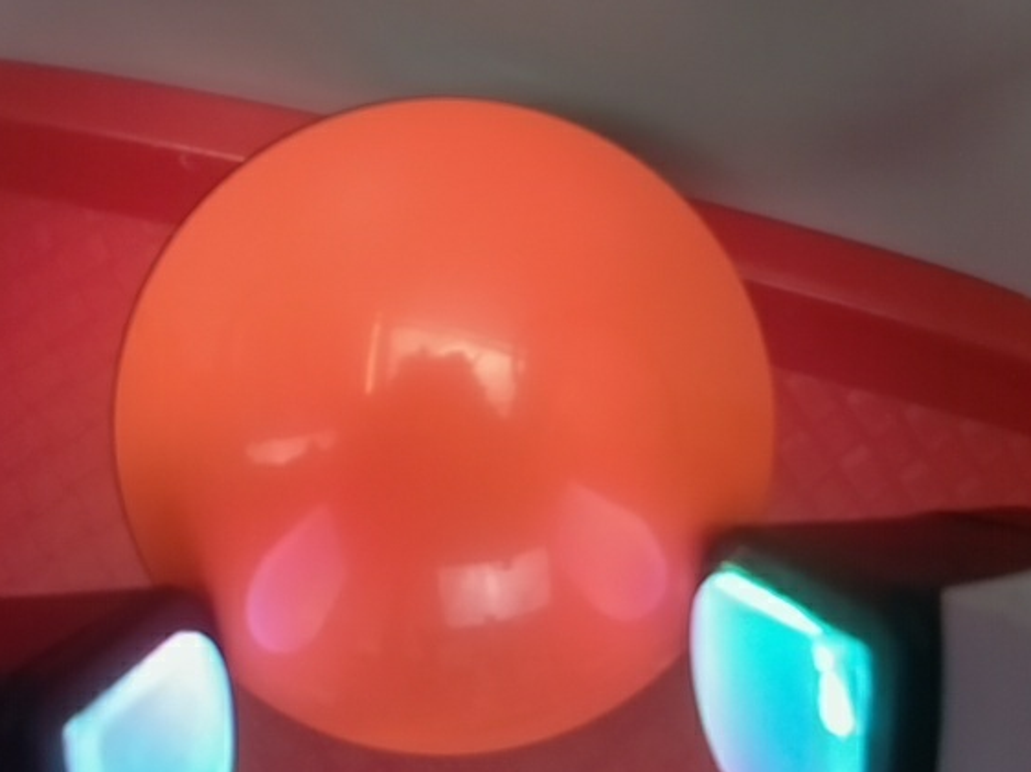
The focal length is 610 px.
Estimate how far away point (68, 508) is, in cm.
10.0
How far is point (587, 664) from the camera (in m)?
0.060
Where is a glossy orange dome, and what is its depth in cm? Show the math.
Pixel: (441, 414)
Endpoints: (283, 711), (594, 136)
Apparent span = √((594 − 283)² + (711 − 136)²) = 654 px
Real span ≈ 6.8 cm
Depth = focal length × real span ÷ apparent span = 610 × 6.8 ÷ 654 = 6.3 cm
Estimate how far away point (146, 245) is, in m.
0.107
